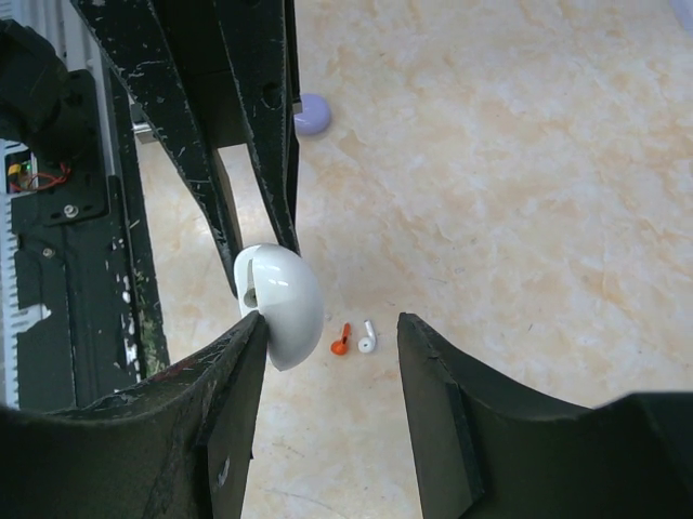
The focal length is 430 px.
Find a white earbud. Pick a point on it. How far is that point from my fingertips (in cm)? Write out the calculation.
Where the fingertips would meet: pixel (335, 320), depth ≈ 14.9 cm
White earbud: pixel (277, 285), depth ≈ 15.4 cm
Ahead = object depth - fingertip depth = 15.4 - 14.9 = 0.5 cm
Right of the fingertips ≈ -2.1 cm
Down from the fingertips ≈ -1.2 cm
Straight-line distance = sqrt(ahead^2 + right^2 + down^2) = sqrt(0.5^2 + (-2.1)^2 + (-1.2)^2) = 2.5 cm
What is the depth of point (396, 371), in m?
0.418
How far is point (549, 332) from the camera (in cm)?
42.9
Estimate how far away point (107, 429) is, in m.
0.045
